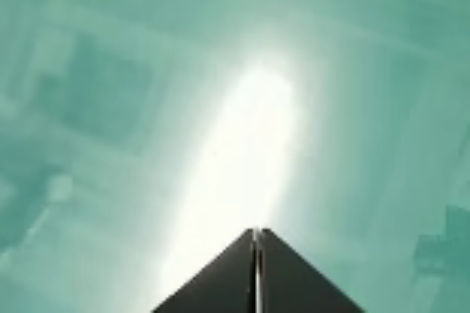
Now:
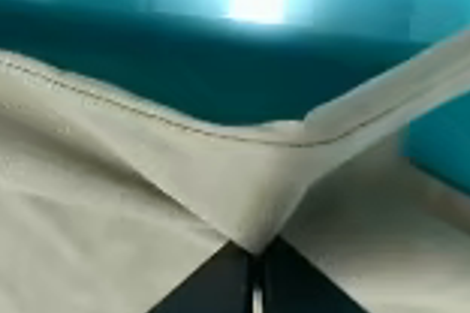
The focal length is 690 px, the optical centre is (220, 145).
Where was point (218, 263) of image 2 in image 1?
on the gripper
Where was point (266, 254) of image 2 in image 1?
on the gripper
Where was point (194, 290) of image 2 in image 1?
on the gripper
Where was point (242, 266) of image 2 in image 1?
on the gripper
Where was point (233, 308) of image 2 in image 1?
on the gripper
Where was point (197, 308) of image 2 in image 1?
on the gripper
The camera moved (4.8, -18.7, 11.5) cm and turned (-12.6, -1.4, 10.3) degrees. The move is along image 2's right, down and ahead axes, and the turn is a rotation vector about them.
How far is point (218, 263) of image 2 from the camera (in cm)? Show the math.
In image 1: it moves with the camera, so can't triangulate
Depth: about 14.2 cm
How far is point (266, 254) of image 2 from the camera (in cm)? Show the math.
In image 1: it moves with the camera, so can't triangulate
Depth: about 14.9 cm
